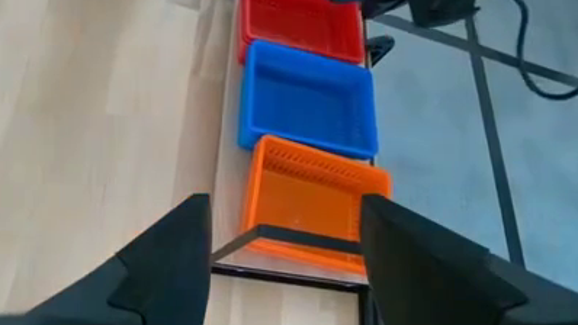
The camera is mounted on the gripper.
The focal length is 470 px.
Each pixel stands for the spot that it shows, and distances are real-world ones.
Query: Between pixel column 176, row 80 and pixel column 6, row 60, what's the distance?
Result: The direct distance between pixel column 176, row 80 and pixel column 6, row 60 works out to 0.198 m.
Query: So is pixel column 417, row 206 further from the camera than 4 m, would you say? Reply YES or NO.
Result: NO
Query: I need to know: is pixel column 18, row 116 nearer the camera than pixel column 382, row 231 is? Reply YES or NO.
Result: NO
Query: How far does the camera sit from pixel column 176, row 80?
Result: Looking through the camera, pixel column 176, row 80 is about 0.590 m away.
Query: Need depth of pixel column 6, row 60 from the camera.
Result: Relative to the camera, pixel column 6, row 60 sits at a depth of 0.502 m.
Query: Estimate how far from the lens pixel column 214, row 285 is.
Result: Along the camera's viewing axis, pixel column 214, row 285 is 0.520 m out.
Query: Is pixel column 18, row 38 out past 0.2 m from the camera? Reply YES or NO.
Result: YES
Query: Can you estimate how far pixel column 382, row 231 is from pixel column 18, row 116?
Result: The distance separating pixel column 18, row 116 and pixel column 382, row 231 is roughly 0.505 m.
